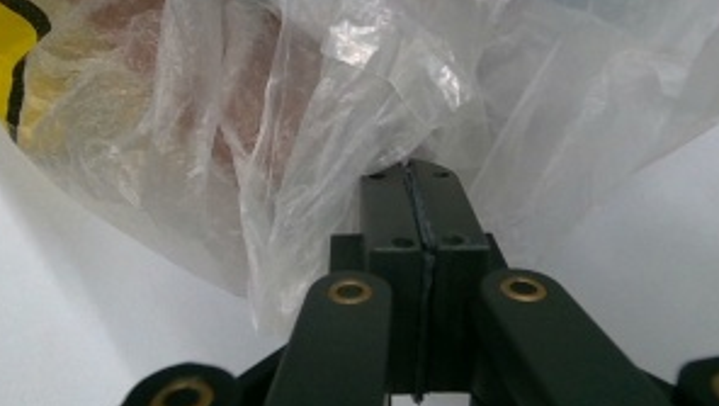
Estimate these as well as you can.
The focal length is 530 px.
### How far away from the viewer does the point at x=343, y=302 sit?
6.9 centimetres

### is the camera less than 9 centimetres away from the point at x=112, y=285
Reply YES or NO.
NO

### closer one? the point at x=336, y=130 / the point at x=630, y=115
the point at x=336, y=130

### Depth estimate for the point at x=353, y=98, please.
9.7 centimetres

